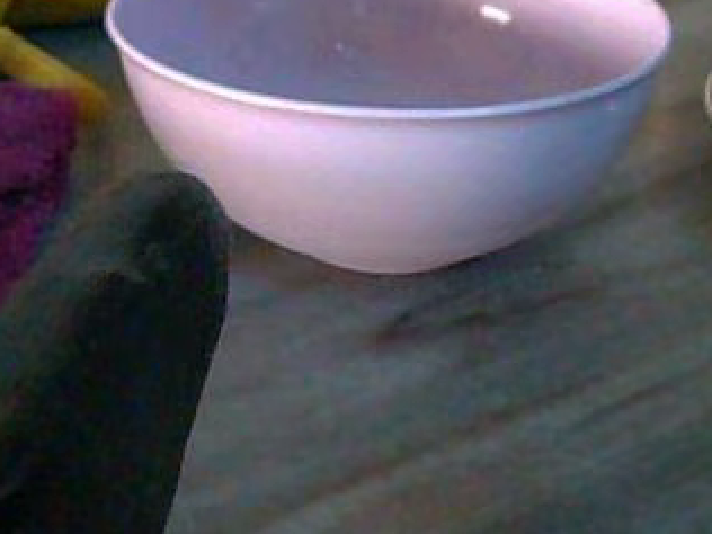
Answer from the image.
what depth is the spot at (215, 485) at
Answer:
approximately 7.0 inches
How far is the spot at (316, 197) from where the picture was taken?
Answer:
approximately 7.5 inches
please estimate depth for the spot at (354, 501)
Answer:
approximately 6.8 inches
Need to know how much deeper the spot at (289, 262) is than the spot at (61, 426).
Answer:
approximately 6.8 inches
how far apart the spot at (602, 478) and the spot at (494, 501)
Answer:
approximately 0.9 inches
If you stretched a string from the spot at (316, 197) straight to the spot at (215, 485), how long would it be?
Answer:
approximately 2.3 inches
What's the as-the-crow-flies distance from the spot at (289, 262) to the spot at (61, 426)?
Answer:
approximately 6.8 inches
